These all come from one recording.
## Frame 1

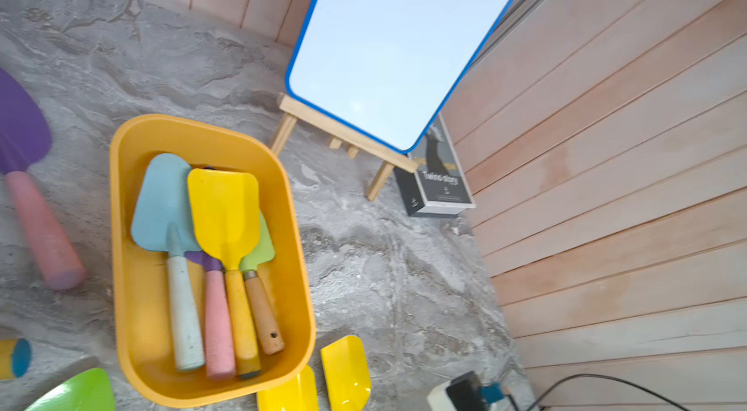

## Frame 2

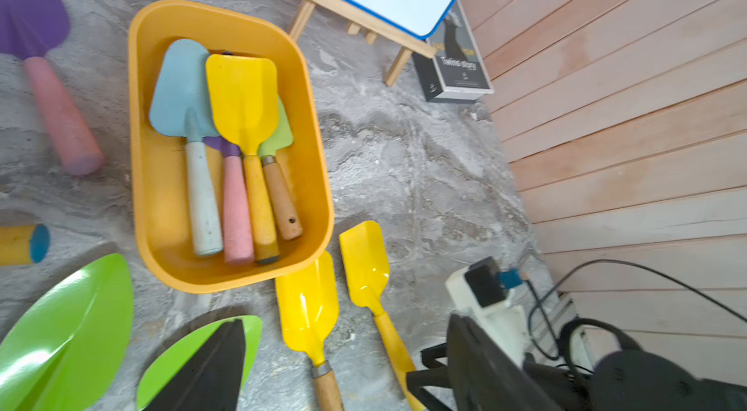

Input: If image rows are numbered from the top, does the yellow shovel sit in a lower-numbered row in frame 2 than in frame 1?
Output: Yes
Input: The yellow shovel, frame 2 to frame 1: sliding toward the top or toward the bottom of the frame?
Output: Toward the bottom
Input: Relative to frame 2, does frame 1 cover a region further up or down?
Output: Up
